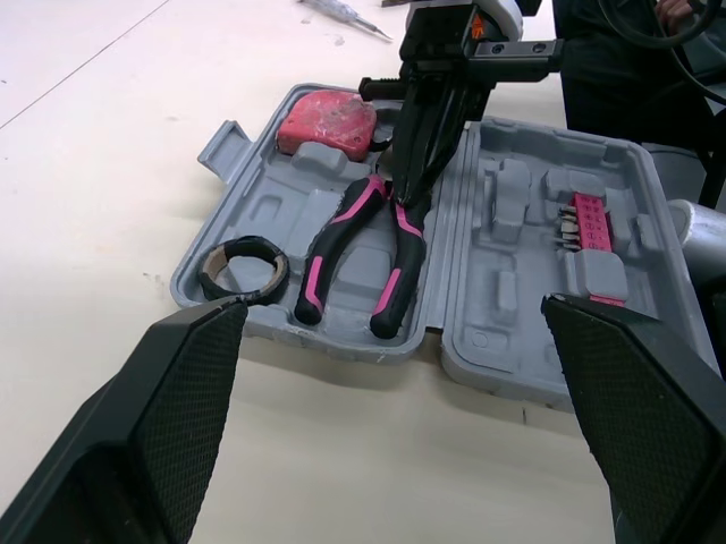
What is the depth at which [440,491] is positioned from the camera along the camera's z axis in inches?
6.62

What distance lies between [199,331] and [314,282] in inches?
5.15

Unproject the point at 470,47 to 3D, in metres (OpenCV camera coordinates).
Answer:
(0.052, -0.110, 0.212)

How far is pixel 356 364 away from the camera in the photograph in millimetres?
201

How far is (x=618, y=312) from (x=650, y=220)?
0.680 ft

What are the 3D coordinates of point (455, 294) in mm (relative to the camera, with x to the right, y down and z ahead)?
(44, 9, 209)

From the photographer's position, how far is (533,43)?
204 millimetres

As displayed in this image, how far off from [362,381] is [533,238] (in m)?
0.12

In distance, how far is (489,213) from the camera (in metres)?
0.25

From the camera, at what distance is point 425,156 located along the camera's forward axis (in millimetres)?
223

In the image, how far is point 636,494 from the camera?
70 millimetres

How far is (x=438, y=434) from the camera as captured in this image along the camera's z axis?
0.18m

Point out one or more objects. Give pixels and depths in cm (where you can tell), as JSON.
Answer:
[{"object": "pink tape measure", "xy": [328, 118], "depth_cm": 28.8}, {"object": "pliers", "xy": [337, 240], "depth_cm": 22.3}, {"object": "black tape ring", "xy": [245, 263]}]

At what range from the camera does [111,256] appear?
239 millimetres

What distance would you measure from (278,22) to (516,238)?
33.8 centimetres

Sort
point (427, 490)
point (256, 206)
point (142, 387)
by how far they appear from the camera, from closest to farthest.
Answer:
point (142, 387), point (427, 490), point (256, 206)

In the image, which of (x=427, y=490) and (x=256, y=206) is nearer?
(x=427, y=490)

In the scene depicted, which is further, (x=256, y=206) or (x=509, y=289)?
(x=256, y=206)
